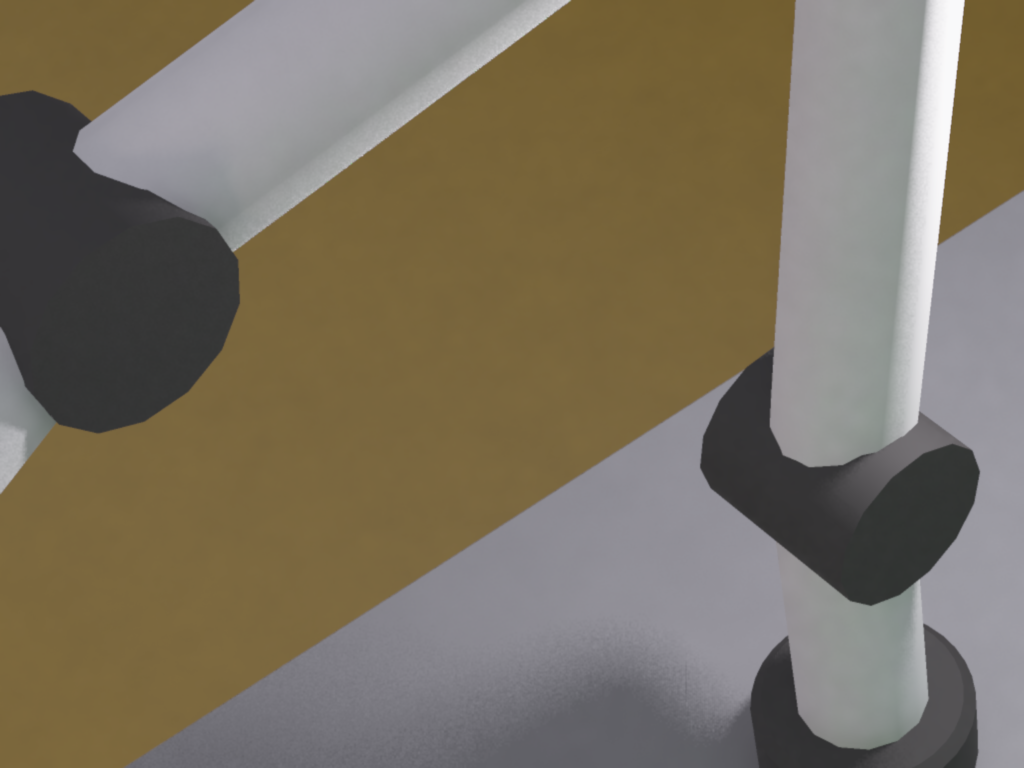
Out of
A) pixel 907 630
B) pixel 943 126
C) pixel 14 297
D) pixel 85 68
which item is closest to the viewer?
pixel 14 297

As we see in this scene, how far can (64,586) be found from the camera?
6.948 feet

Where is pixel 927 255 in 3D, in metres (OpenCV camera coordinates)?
(0.117, -0.036, 0.803)

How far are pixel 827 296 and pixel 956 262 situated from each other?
0.345 m

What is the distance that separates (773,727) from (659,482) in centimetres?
14.9

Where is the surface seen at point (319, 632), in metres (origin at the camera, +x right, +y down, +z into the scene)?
(-0.138, 0.179, 2.054)

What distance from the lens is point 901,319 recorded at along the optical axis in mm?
811

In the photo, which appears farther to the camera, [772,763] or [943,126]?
[772,763]

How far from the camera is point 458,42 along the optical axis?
0.668 meters

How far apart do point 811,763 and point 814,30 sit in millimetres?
299

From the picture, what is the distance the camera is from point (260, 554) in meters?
2.109

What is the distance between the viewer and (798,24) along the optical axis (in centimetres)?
75.9

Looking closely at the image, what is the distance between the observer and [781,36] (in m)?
2.392

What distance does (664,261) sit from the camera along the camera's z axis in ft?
7.358

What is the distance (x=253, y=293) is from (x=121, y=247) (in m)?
1.647

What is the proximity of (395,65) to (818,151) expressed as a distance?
0.156 metres

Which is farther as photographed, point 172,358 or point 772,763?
point 772,763

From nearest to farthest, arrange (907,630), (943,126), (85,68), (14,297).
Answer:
(14,297), (943,126), (907,630), (85,68)

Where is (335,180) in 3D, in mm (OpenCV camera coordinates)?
(-146, -168, 2359)

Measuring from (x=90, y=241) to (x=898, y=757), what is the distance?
409 mm

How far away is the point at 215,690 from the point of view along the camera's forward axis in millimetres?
2034

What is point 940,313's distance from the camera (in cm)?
112.0

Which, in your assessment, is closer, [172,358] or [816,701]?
[172,358]
